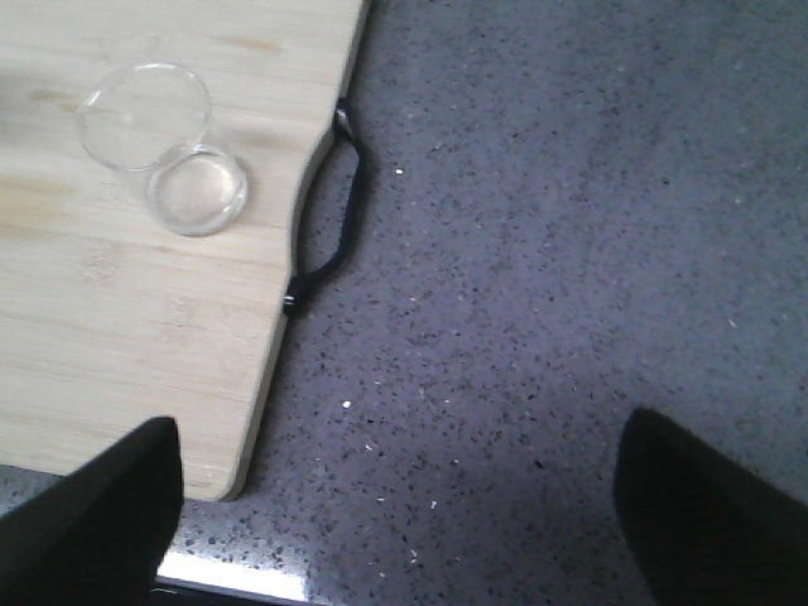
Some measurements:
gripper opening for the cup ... 0.046 m
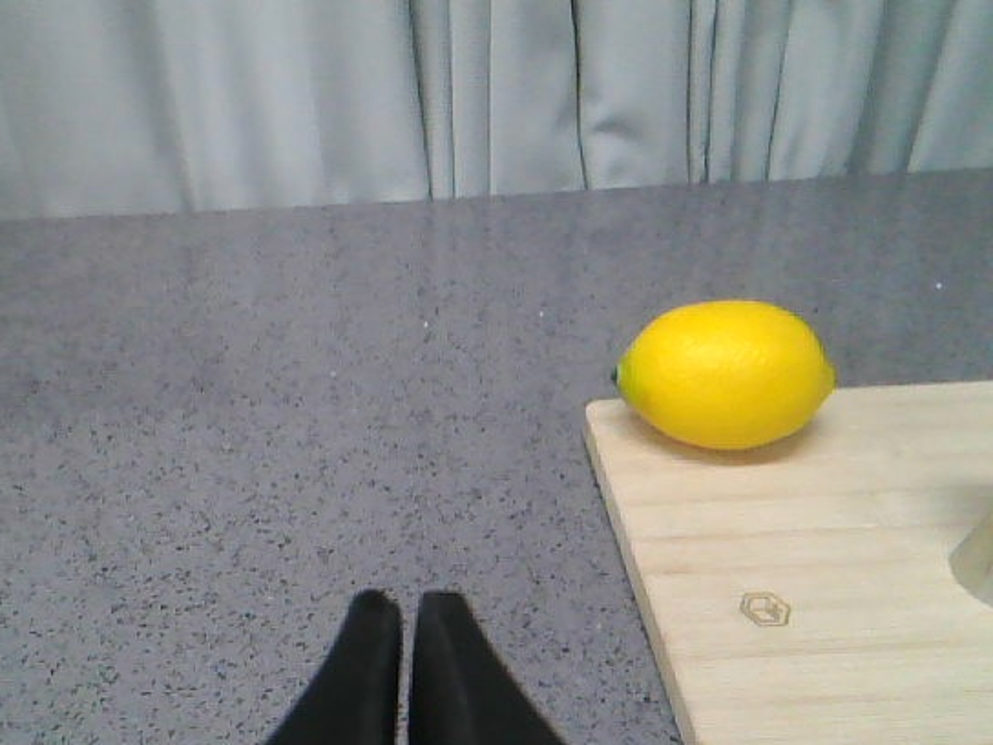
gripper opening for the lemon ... 0.062 m
